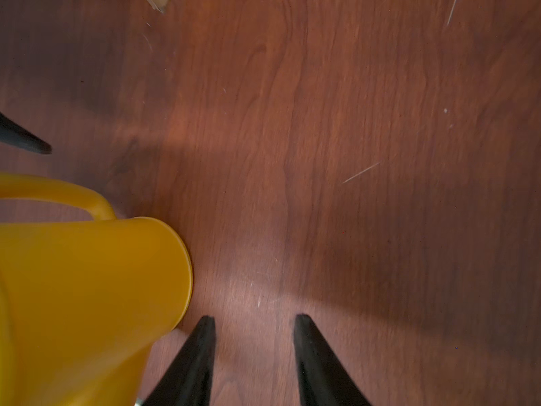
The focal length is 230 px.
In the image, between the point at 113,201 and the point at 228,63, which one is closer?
the point at 228,63

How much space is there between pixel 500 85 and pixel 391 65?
0.205ft

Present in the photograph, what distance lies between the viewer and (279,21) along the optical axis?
0.18 m

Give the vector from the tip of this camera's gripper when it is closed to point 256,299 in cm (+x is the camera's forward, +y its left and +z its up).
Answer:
(7.7, 0.6, -1.9)

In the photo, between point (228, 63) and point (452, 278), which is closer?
point (452, 278)

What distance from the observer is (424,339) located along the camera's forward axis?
0.491 ft

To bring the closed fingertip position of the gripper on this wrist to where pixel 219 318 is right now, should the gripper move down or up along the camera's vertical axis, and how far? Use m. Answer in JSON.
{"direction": "down", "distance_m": 0.036}

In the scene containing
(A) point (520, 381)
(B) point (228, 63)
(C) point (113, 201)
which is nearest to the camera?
(A) point (520, 381)

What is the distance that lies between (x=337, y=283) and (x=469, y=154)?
0.11 m

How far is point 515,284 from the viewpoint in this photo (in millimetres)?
141

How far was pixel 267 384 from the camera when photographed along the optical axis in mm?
169

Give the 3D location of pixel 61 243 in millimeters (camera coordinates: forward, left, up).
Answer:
(108, 105, -19)

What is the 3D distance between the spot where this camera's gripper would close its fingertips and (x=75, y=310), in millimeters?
84

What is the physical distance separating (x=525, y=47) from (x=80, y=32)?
372mm

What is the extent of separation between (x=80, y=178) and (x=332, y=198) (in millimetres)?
242

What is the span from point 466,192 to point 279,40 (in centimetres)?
16.3

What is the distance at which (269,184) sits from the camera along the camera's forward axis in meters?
0.17

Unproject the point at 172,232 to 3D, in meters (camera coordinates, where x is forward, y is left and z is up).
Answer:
(0.184, 0.081, -0.022)

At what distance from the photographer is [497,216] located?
14.4 centimetres

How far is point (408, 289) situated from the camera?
152 mm

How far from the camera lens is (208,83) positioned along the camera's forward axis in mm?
191

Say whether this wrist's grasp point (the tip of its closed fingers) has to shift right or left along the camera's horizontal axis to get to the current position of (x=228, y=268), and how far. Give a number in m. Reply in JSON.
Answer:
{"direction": "left", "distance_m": 0.028}

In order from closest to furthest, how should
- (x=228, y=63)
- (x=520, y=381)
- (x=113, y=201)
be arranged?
(x=520, y=381) < (x=228, y=63) < (x=113, y=201)

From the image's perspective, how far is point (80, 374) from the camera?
100mm

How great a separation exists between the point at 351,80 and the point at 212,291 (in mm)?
182

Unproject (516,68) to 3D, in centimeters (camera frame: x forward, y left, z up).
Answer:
(14.5, -14.7, 7.5)
